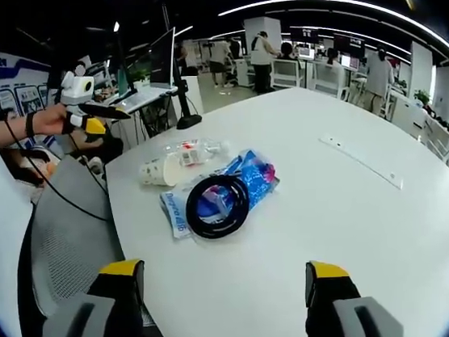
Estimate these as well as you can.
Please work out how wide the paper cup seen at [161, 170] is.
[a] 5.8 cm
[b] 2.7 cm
a
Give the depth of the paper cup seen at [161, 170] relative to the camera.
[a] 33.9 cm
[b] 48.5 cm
a
